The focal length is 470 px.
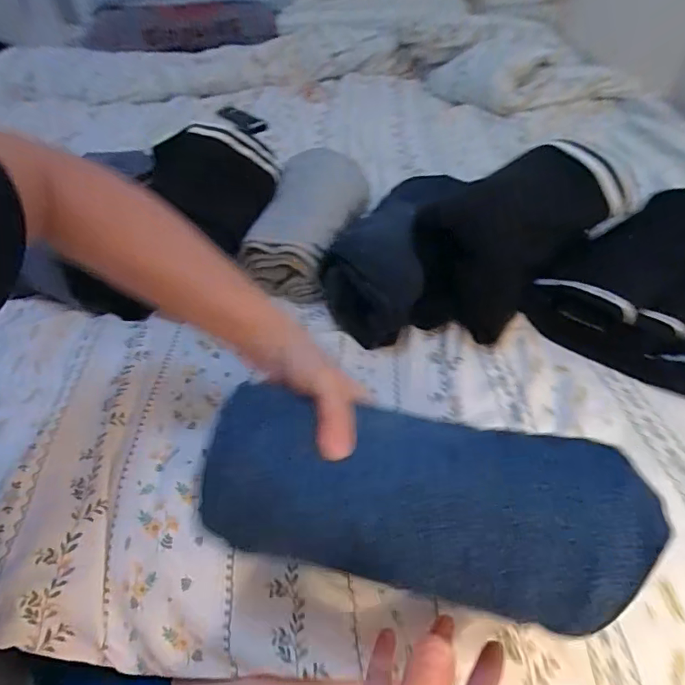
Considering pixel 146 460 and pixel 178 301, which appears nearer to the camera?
pixel 178 301

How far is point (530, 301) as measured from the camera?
513mm

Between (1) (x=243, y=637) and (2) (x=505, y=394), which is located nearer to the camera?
(1) (x=243, y=637)

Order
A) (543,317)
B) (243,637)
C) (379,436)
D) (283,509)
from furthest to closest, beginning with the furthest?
1. (543,317)
2. (243,637)
3. (379,436)
4. (283,509)

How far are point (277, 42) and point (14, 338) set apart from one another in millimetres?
1084

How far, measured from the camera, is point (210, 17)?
1478 millimetres

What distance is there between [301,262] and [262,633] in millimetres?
369

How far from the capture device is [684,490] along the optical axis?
0.363m

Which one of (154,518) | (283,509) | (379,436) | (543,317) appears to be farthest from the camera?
(543,317)

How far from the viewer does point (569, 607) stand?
0.234m

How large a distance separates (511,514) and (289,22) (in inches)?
71.99

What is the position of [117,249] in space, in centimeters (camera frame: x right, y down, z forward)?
(-16.8, -6.9, 35.1)

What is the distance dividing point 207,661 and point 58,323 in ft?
1.311

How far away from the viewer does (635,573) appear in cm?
22.4

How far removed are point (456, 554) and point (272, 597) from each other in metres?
0.168

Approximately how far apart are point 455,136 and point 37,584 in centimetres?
89.3

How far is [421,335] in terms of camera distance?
1.733ft

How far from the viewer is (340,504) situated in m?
0.258

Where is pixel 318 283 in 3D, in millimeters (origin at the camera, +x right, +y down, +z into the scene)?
(-29, -71, 570)

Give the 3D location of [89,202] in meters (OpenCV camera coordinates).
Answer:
(-0.185, -0.102, 0.344)

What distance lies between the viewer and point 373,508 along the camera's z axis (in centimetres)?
25.4

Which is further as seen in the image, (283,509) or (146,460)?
(146,460)

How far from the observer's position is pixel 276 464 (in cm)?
27.0
